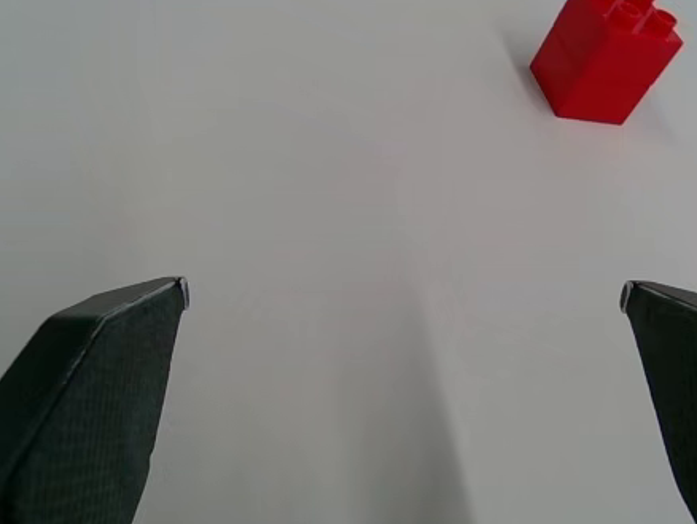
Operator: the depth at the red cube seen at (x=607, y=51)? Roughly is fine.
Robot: 21 centimeters
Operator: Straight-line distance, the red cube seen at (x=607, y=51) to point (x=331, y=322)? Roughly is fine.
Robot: 14 centimeters
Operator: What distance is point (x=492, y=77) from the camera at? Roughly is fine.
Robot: 24 centimeters
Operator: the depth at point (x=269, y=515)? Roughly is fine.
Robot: 12 centimeters
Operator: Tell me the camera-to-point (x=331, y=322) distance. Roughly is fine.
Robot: 15 centimeters
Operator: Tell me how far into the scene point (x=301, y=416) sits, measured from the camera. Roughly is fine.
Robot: 13 centimeters
